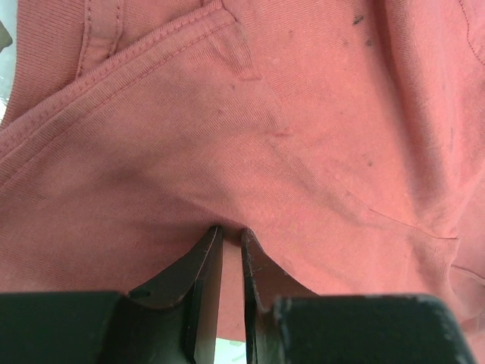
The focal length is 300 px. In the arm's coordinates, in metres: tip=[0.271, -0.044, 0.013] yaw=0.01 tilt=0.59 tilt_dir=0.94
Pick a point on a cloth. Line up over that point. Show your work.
Cloth: at (319, 125)
Going straight down, the gripper lands at: (230, 232)
Error right in the picture ≈ 0.049 m
Error up in the picture ≈ 0.051 m
Picture right, in the arm's axes = (cos(yaw), sin(yaw)) = (cos(0.01), sin(0.01)) = (1.000, 0.010)
Picture up, in the arm's axes = (-sin(yaw), cos(yaw)) = (-0.010, 1.000)
Move = error right · picture right + error up · picture up = 0.049 · (1.000, 0.010) + 0.051 · (-0.010, 1.000) = (0.048, 0.051) m
Goal = tip + move = (0.271, -0.044) + (0.048, 0.051) = (0.319, 0.007) m
Length of the move = √(0.048² + 0.051²) = 0.070 m
Lined up before moving (within 0.02 m)? 0.070 ≥ 0.02, so no
